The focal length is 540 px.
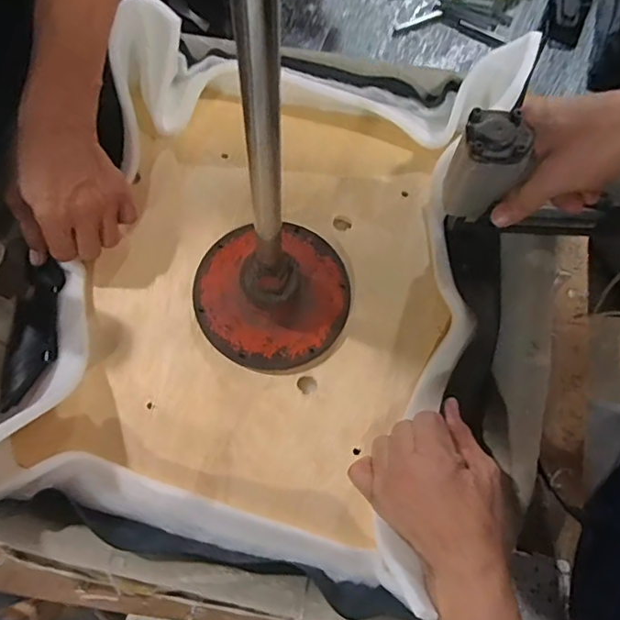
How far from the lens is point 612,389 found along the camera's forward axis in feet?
4.369

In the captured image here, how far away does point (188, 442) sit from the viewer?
0.474m

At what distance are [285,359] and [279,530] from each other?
0.150 meters

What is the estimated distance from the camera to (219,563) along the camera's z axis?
16.45 inches

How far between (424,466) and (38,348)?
1.169 ft

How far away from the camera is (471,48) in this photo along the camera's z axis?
106.9cm

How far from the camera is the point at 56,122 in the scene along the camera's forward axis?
1.493ft

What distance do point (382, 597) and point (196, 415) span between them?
21.9cm

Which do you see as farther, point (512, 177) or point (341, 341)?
point (341, 341)

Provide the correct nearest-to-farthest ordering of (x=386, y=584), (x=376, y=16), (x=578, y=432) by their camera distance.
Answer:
(x=386, y=584) < (x=578, y=432) < (x=376, y=16)

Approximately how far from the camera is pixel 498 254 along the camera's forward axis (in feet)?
1.754

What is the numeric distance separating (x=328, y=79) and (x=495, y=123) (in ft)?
0.725

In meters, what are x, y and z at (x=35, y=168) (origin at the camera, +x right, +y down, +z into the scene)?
(-0.221, -0.112, 0.441)

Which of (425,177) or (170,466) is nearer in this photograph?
(170,466)

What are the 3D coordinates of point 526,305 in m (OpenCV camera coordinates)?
(0.203, -0.002, 0.509)

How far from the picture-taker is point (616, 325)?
4.593 ft

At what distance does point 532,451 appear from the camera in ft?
1.511

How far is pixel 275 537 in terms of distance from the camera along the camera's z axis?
0.447 m

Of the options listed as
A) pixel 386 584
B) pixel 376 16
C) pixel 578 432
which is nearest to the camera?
pixel 386 584

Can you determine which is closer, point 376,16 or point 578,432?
point 578,432

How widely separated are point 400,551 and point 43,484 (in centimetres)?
29.4

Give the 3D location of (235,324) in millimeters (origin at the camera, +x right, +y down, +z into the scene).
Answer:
(-69, 15, 496)

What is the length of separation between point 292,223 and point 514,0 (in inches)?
34.30
